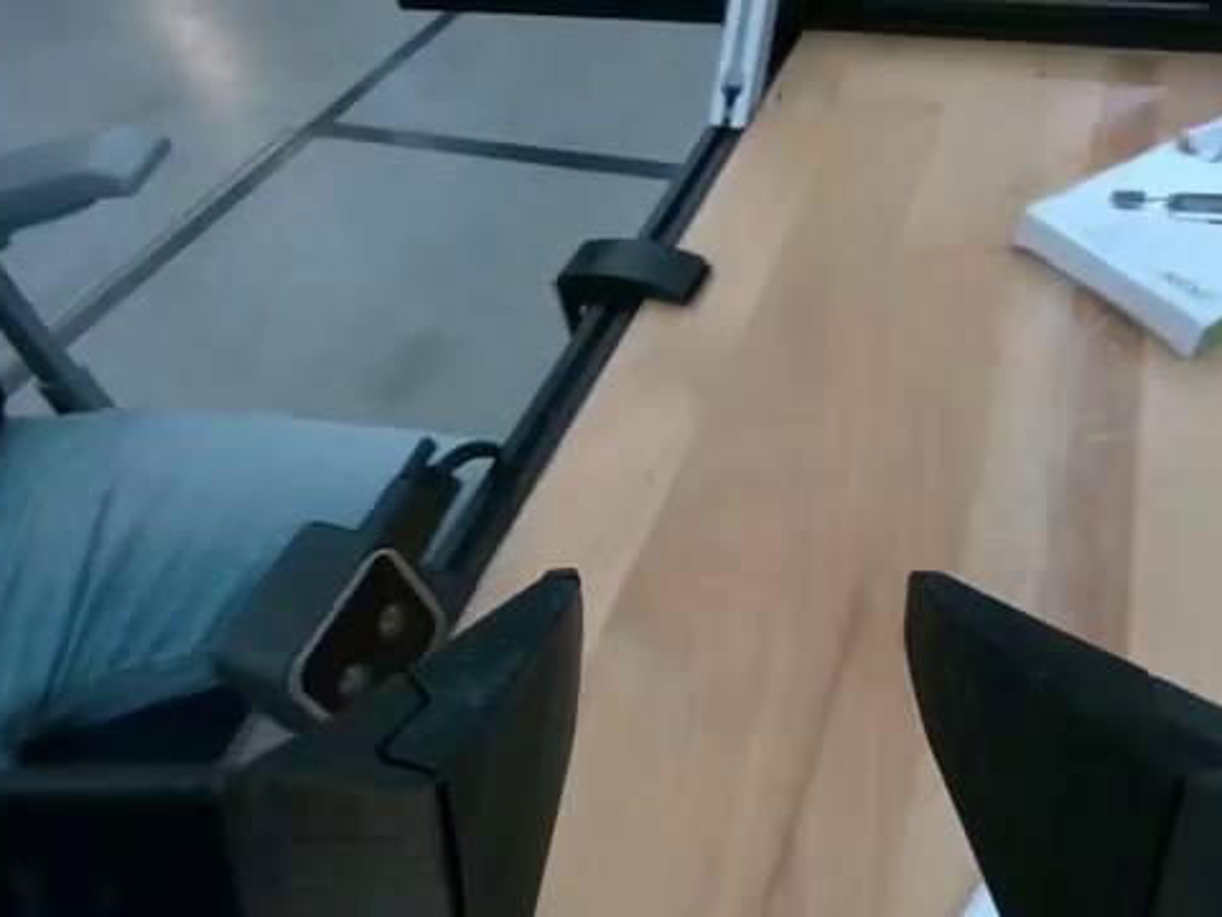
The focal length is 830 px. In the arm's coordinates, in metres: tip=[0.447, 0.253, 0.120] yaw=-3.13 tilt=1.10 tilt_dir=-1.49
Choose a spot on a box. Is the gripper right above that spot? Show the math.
Box: pixel (1200, 233)
Going straight down, the gripper lands at: (775, 872)
Offset right in the image ~ 0.174 m
Offset up in the image ~ 0.205 m
Image right, in the arm's axes = (cos(yaw), sin(yaw)) = (cos(-3.13), sin(-3.13)) = (-1.000, -0.012)
Image up, in the arm's axes = (-sin(yaw), cos(yaw)) = (0.012, -1.000)
Move = offset right * image right + offset up * image up = 0.174 * (-1.000, -0.012) + 0.205 * (0.012, -1.000) = (-0.172, -0.207) m
New position = tip + move = (0.447, 0.253) + (-0.172, -0.207) = (0.275, 0.046) m
Distance to move = sqrt((-0.172)**2 + (-0.207)**2) = 0.269 m
Lined up (within 0.02 m)? 0.269 >= 0.02, so no
